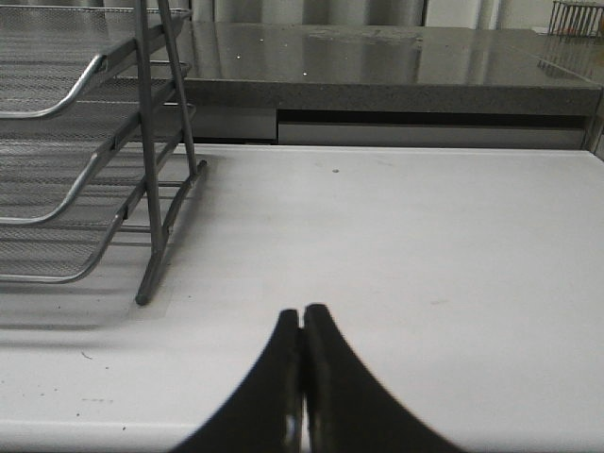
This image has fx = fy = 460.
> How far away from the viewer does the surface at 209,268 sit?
42.6 cm
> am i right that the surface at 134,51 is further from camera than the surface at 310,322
Yes
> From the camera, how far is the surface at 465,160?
65.8 cm
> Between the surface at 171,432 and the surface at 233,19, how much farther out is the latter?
87.9 cm
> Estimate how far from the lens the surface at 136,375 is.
31.9 cm
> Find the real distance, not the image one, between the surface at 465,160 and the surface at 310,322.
61.0 cm
